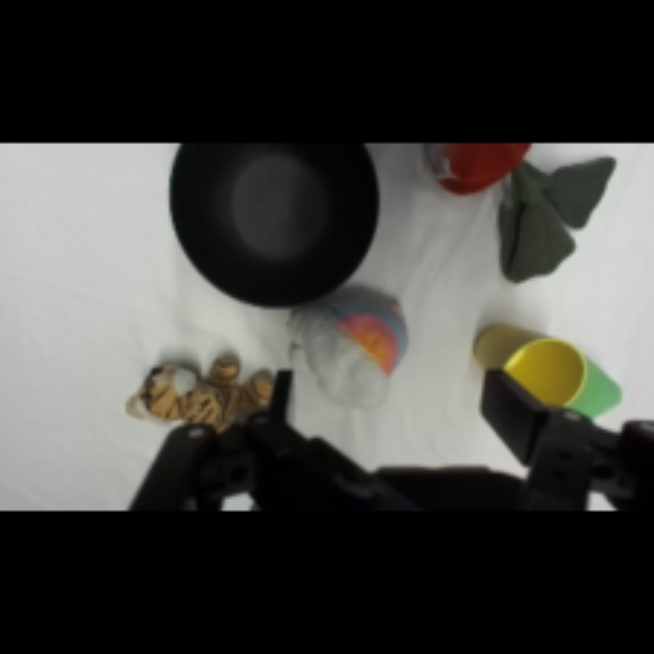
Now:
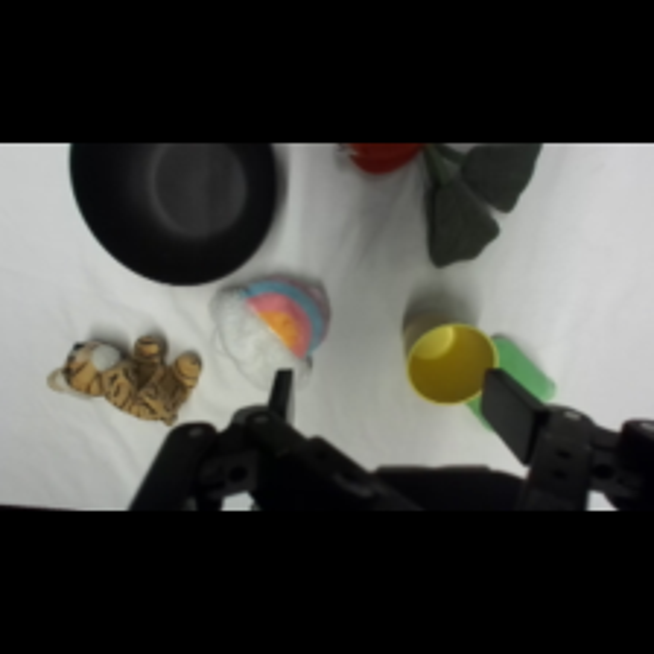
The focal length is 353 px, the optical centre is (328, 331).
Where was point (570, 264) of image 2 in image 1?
[635, 275]
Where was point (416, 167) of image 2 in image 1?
[495, 188]
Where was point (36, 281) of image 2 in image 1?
[107, 306]
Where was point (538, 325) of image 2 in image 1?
[603, 334]
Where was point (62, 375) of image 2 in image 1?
[141, 401]
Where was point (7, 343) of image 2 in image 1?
[72, 369]
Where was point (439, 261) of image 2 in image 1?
[517, 277]
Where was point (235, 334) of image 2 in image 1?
[325, 354]
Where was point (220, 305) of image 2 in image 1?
[305, 324]
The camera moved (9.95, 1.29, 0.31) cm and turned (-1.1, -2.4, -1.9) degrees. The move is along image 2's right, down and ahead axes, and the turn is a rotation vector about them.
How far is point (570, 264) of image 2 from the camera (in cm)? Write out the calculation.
In image 1: (635, 275)
Lens distortion: small
Without the rotation = (635, 275) rotated by (1.1, 2.4, 1.9) degrees = (665, 277)
Parallax in x = 665 - 570 = 95 px
Pixels from centre = 665 - 328 = 337 px
Depth = (focal length · move right - pixels from centre · move ahead) / parallax = (353 · 9.95 - 337 · 0.31) / 95 = (3512.35 - 104.47) / 95 = 3407.88 / 95 = 35.9 cm
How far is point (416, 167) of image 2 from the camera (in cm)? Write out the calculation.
In image 1: (495, 188)
Lens distortion: small
Without the rotation = (495, 188) rotated by (1.1, 2.4, 1.9) degrees = (520, 183)
Parallax in x = 520 - 416 = 104 px
Pixels from centre = 520 - 328 = 192 px
Depth = (focal length · move right - pixels from centre · move ahead) / parallax = (353 · 9.95 - 192 · 0.31) / 104 = (3512.35 - 59.52) / 104 = 3452.83 / 104 = 33.2 cm
